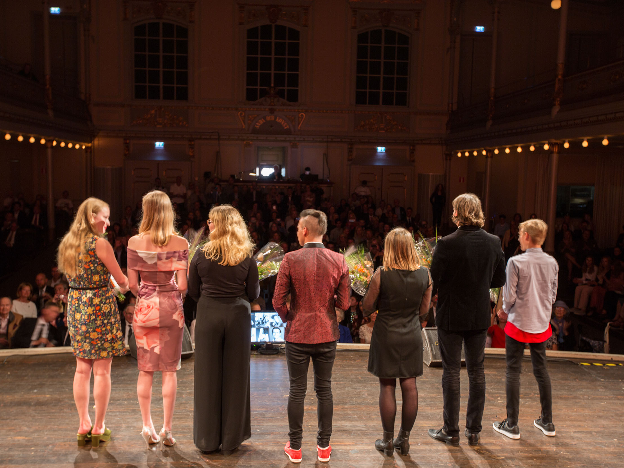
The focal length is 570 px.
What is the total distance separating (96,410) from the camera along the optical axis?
3100mm

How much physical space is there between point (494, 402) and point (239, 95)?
13.2m

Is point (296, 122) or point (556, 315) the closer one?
point (556, 315)

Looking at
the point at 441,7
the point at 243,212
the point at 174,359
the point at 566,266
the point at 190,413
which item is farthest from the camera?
the point at 441,7

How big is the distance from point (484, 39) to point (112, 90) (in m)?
10.2

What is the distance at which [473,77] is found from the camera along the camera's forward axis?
15.9 metres

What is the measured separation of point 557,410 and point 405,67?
1363 cm

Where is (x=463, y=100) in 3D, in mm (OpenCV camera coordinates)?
(4185, -3686, 15970)

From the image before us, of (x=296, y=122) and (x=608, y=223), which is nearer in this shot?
(x=608, y=223)

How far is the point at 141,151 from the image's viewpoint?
1565 cm

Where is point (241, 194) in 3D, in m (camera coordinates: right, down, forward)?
(-1.74, -0.97, 14.05)

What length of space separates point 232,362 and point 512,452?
1646 millimetres

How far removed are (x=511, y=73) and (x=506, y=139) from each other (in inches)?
160

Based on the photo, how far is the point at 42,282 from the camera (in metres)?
6.86

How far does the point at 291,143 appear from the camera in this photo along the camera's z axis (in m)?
16.0

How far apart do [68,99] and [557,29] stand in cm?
1235

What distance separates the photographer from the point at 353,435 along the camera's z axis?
340 cm

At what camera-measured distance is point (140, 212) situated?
11.7 meters

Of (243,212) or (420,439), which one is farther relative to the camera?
(243,212)

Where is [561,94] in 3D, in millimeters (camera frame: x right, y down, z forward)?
(4373, -2439, 10184)

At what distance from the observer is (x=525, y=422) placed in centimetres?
367

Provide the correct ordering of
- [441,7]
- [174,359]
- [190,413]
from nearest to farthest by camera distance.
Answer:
[174,359]
[190,413]
[441,7]

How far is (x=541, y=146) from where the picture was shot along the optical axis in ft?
38.5
